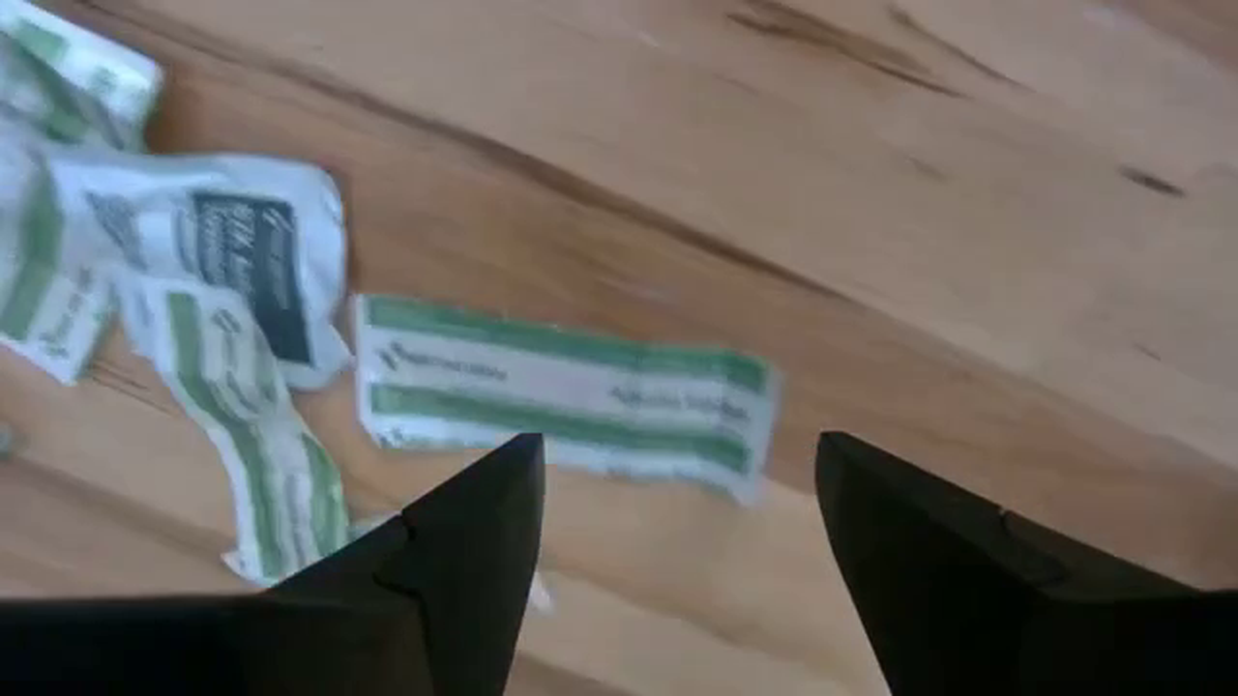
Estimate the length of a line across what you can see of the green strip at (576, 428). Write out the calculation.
Real size ~ 8.4 cm
Opposite edges: (369, 394), (747, 457)
Size in pixels = sqrt((747 - 369)**2 + (457 - 394)**2) = 383 px
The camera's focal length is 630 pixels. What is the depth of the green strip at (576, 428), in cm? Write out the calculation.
Distance from the camera = focal length * real size / size in pixels = 630 * 8.4 / 383 = 13.8 cm
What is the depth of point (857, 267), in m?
0.113
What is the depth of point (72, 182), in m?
0.123
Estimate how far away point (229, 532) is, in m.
0.170
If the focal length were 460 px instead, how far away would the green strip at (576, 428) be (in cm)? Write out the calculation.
Distance from the camera = focal length * real size / size in pixels = 460 * 8.4 / 383 = 10.1 cm
